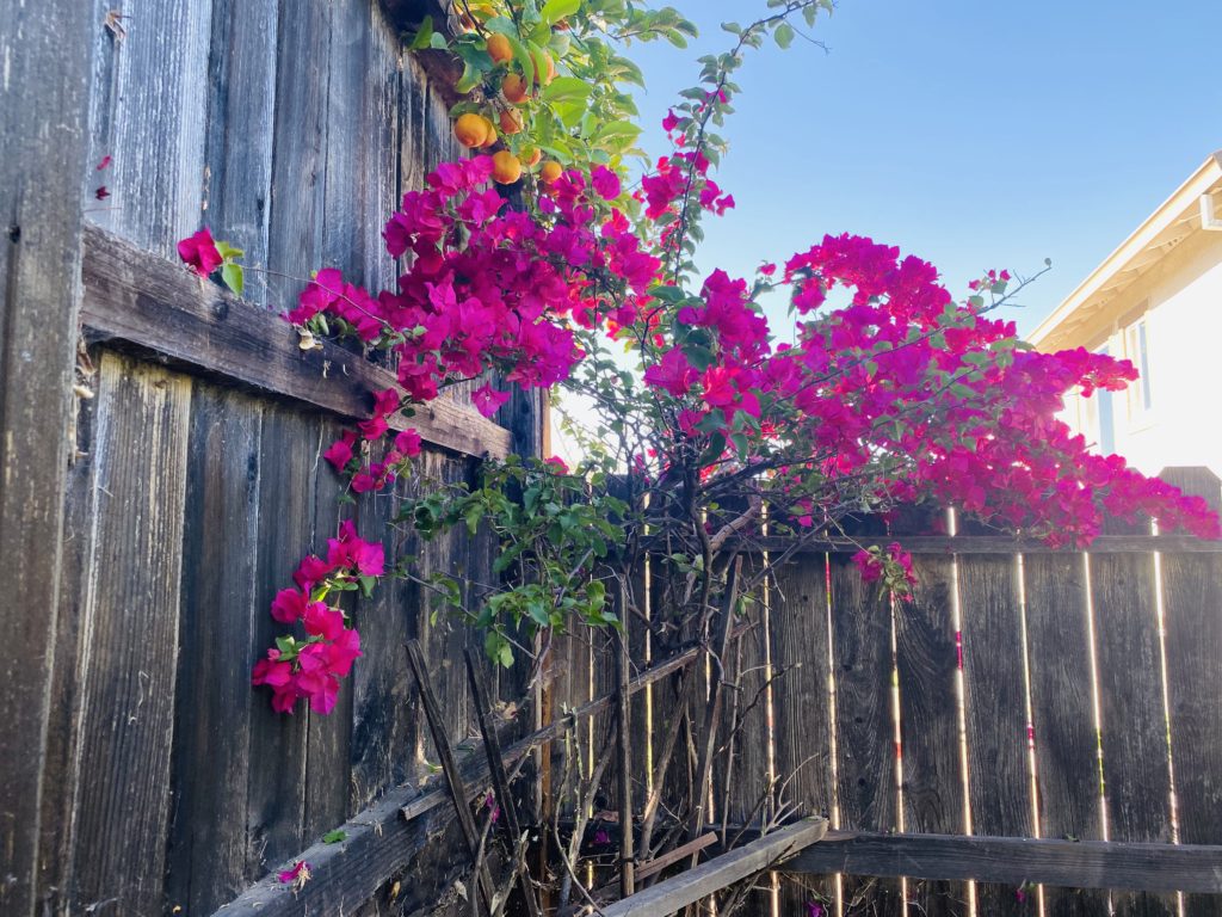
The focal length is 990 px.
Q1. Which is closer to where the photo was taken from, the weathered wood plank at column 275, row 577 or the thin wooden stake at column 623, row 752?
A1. That would be the weathered wood plank.

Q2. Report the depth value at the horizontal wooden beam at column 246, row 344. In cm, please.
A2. Maybe 184.7cm.

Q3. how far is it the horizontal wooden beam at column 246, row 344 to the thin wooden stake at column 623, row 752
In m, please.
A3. Roughly 1.305m in a straight line.

